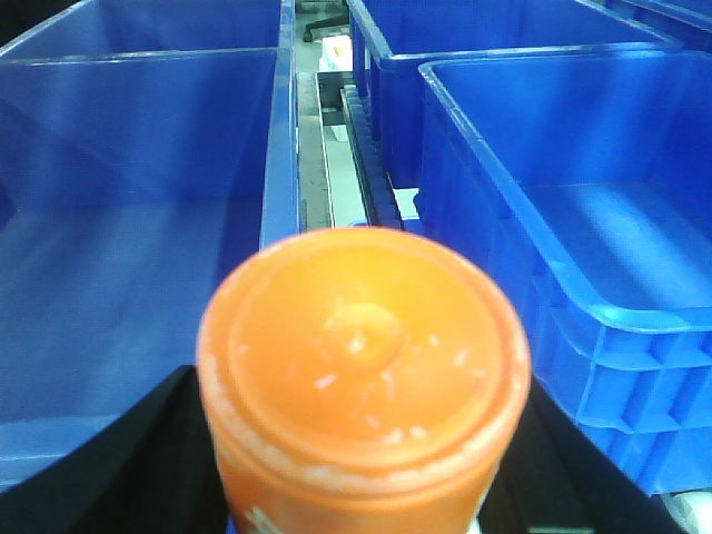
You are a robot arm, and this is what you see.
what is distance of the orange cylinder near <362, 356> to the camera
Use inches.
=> 3.2
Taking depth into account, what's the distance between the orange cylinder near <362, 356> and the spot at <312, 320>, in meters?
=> 0.010
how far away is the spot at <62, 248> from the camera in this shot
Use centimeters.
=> 56.0
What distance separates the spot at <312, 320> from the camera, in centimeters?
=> 8.4
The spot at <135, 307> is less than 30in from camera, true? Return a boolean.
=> true
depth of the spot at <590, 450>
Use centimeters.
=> 8.3
